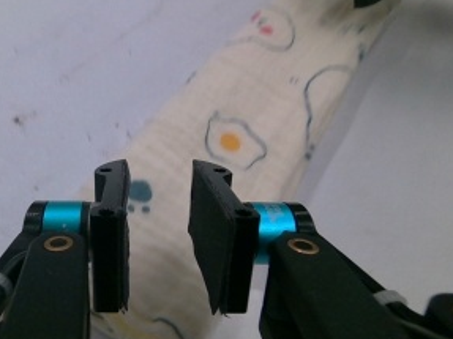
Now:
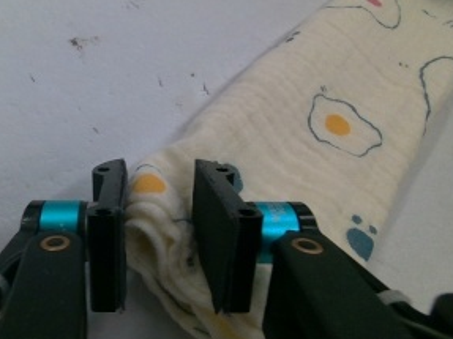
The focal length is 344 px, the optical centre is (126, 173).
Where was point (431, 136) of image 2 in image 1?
[343, 131]
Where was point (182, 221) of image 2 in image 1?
hidden
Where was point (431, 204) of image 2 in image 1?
[343, 193]
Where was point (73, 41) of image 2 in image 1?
[16, 119]
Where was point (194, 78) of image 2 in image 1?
[119, 127]
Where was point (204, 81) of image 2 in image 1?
[127, 127]
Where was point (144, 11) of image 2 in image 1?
[74, 81]
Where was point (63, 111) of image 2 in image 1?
[10, 178]
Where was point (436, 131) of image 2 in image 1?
[348, 126]
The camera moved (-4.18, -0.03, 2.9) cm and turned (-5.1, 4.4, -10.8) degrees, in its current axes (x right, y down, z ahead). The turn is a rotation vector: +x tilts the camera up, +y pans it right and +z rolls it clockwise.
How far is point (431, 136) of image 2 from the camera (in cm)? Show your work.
In image 1: (343, 131)
Lens distortion: small
Corrected for the turn = (343, 131) rotated by (5.1, -4.4, 10.8) degrees = (316, 140)
Disparity in x = 316 − 431 = -115 px
Pixels from centre = 316 − 126 = 190 px
Depth = (focal length × move right − pixels from centre × move ahead) ÷ disparity = (344 × (-4.18) − 190 × 2.9) ÷ (-115) = (-1437.92 − 551) ÷ (-115) = -1988.92 ÷ (-115) = 17.3 cm
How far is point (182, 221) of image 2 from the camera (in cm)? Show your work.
In image 1: hidden, so can't triangulate
Depth by eye ≈ 9.4 cm
